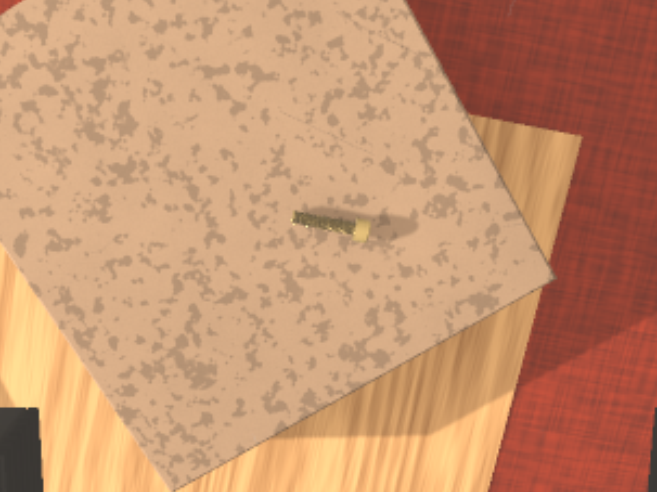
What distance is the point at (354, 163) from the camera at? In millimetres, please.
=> 232
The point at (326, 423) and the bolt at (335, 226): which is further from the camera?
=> point at (326, 423)
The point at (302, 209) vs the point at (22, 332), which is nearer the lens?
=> point at (302, 209)
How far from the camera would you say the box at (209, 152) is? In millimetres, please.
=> 229
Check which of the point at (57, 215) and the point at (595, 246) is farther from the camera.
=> point at (595, 246)
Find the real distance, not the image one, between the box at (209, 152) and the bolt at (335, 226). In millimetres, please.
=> 39
